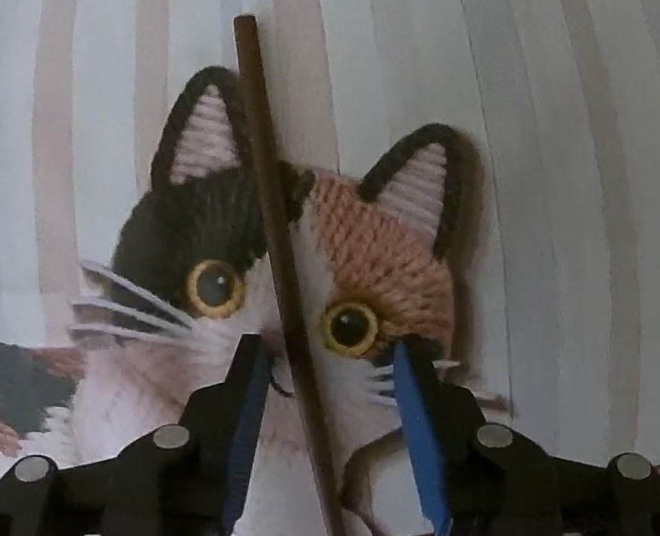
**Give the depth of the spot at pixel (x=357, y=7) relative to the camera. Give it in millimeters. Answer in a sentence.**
From the lens, the spot at pixel (x=357, y=7) is about 116 millimeters away.

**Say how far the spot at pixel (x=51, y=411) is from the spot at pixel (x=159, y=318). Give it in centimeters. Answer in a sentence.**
Going straight from the spot at pixel (x=51, y=411) to the spot at pixel (x=159, y=318) covers 5.0 centimeters.

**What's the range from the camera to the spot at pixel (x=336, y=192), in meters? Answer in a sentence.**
Looking through the camera, the spot at pixel (x=336, y=192) is about 0.118 meters away.

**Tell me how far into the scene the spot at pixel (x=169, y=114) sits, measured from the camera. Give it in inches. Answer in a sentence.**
Along the camera's viewing axis, the spot at pixel (x=169, y=114) is 4.6 inches out.

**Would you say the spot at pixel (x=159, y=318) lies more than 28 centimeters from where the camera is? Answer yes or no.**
No.

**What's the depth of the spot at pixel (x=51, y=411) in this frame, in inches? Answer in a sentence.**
From the viewpoint of this photo, the spot at pixel (x=51, y=411) is 4.7 inches away.

